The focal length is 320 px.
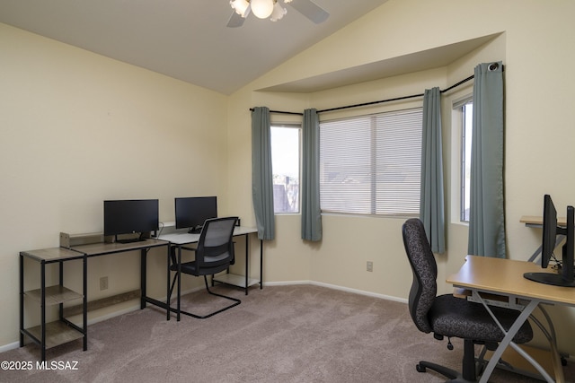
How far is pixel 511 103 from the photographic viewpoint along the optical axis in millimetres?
2596

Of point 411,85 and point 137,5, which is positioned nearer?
point 137,5

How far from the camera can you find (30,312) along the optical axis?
8.84 ft

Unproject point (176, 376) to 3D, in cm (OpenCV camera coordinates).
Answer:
(-77, 129, 221)

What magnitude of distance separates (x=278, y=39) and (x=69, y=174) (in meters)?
2.52

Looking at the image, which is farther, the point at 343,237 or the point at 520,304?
the point at 343,237

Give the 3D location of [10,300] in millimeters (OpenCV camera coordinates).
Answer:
(-2258, 886, 2588)

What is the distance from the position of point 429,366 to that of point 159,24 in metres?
3.57

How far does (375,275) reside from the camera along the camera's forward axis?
384 cm

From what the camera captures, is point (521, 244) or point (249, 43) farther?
point (249, 43)

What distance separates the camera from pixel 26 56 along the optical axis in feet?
8.68

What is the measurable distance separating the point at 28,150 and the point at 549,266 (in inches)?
162

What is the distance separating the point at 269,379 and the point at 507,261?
6.18ft

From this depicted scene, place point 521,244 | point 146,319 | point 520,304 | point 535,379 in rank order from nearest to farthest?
point 520,304 → point 535,379 → point 521,244 → point 146,319

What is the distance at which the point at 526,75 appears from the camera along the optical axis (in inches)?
99.4

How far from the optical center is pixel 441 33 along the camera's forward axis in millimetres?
2926

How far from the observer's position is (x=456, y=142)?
331 cm

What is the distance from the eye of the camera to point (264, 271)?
428 centimetres

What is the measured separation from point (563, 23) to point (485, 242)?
1760 millimetres

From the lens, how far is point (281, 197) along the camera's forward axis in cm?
439

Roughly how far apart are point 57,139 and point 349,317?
3.23 m

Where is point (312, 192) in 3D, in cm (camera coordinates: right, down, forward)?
(32, 1, 413)

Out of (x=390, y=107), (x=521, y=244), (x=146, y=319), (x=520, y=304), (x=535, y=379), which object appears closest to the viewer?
(x=520, y=304)
